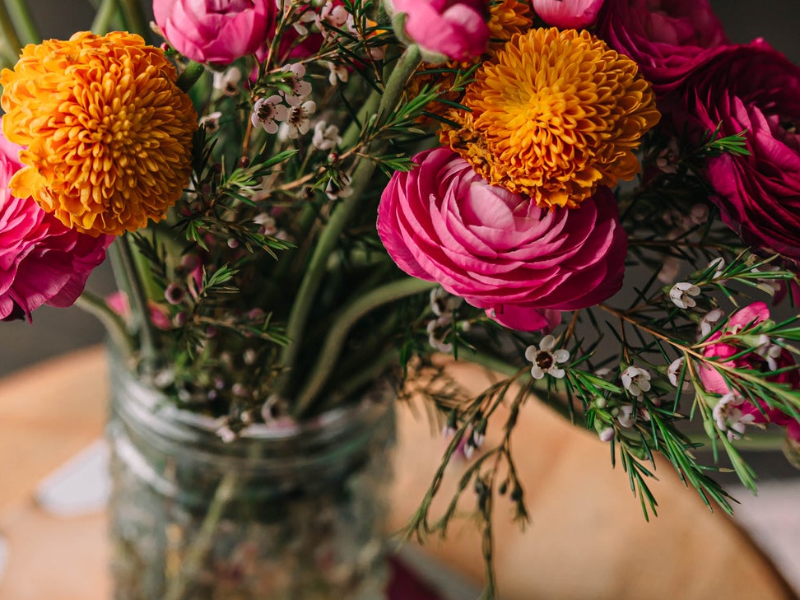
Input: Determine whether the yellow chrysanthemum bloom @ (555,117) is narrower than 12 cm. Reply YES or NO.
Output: YES
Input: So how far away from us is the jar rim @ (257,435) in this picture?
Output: 66.2 cm
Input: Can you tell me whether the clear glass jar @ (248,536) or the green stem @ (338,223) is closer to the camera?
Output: the green stem
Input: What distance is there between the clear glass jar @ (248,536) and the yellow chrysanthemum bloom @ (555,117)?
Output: 22.7 cm
